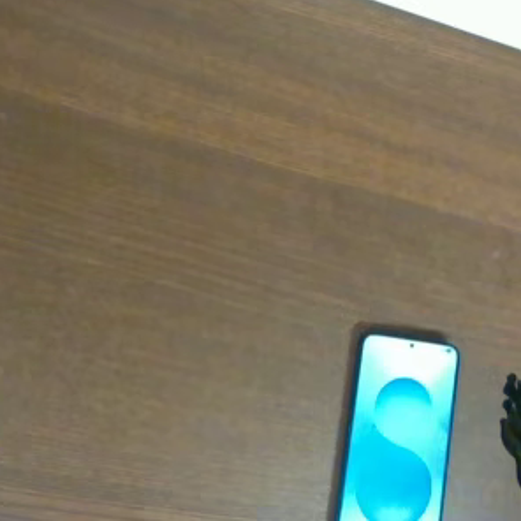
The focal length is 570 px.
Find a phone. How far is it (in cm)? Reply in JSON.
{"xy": [407, 365], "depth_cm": 41.1}
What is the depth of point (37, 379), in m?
0.37
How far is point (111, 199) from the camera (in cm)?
39.5
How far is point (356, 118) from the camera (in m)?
0.44
